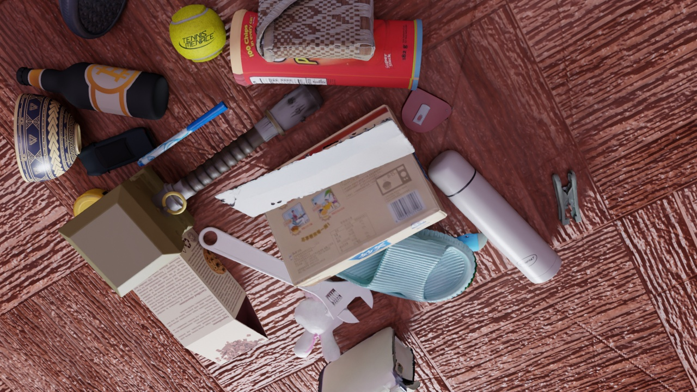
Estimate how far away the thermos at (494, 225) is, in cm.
67.2
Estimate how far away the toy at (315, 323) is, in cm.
75.6
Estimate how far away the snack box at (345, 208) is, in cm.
63.6
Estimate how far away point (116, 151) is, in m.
0.665
